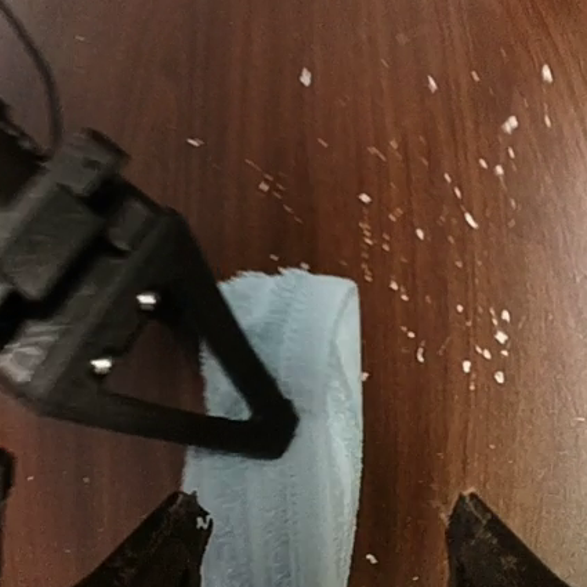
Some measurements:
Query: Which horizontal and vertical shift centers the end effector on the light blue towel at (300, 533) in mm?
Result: Left by 8 mm and down by 73 mm.
